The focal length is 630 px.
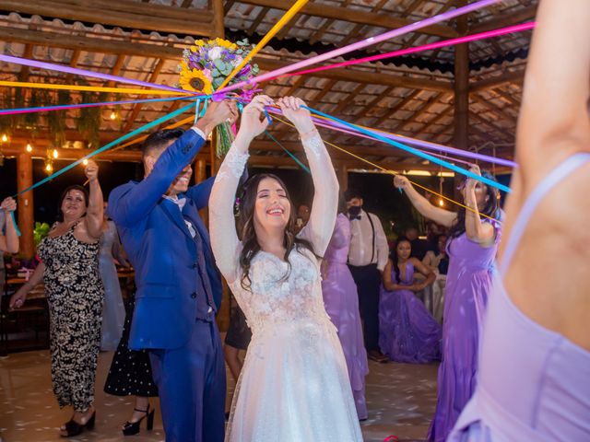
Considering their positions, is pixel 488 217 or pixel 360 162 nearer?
pixel 488 217

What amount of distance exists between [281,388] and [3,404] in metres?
3.78

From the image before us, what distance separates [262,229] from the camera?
2.50m

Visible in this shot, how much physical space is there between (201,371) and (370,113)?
11.5 metres

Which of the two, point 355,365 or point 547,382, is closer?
point 547,382

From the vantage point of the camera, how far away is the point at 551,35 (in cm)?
76

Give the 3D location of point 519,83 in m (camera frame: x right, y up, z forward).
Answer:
(4.03, 2.47, 11.30)

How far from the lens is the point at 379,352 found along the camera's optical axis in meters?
6.81

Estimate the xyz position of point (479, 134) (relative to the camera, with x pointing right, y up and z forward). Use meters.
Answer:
(4.49, 2.09, 15.29)

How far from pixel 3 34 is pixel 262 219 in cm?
602

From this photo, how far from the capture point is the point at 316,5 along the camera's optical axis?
29.4ft

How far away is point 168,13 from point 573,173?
24.5ft

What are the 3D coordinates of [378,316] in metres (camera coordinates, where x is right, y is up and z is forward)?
(0.94, -1.07, 7.08)

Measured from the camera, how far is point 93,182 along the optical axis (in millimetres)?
3898

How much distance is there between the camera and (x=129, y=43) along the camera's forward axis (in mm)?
7988

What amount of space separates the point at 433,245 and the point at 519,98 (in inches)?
261

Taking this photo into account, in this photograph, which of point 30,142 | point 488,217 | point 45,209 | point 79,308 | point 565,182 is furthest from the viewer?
point 45,209

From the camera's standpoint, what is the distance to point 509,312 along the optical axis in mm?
790

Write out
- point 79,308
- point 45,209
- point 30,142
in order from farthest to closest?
point 45,209, point 30,142, point 79,308

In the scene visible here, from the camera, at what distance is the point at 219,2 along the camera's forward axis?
7.74 metres

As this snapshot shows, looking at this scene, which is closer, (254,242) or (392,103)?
(254,242)

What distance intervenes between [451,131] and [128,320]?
12415mm

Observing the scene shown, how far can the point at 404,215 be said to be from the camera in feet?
53.7
